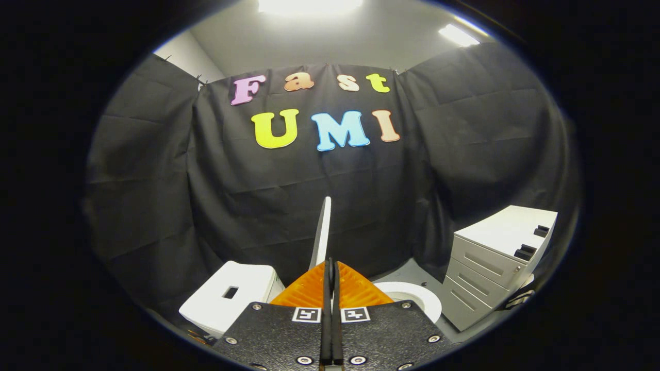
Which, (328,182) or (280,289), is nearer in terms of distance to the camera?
(280,289)

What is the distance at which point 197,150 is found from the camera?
77.0 centimetres

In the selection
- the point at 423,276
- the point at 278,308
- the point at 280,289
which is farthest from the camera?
the point at 423,276

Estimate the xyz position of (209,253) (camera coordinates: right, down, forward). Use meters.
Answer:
(-0.751, 0.419, 0.739)

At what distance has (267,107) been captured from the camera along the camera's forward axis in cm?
95.5

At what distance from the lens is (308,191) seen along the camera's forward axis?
3.268 feet

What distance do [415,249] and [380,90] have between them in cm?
156.2

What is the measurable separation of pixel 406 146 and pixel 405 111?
14.07 inches

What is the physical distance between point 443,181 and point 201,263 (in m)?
1.665

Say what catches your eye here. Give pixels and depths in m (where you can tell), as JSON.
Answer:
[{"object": "toilet lid", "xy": [322, 232]}, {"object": "drawer cabinet", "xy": [497, 263]}, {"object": "toilet seat", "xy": [414, 295], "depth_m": 0.386}, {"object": "grey floor", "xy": [412, 270], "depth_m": 1.102}, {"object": "toilet tank", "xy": [232, 293], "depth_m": 0.284}]

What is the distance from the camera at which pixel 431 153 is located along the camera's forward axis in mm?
1082

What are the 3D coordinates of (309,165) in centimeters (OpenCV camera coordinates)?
(-15.2, -18.9, 100.5)

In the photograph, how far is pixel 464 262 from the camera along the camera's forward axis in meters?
0.430

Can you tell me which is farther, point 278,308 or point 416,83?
point 416,83

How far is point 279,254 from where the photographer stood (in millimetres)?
940

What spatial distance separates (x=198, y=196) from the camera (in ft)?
2.423

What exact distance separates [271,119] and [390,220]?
3.683 feet

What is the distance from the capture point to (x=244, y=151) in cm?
90.6
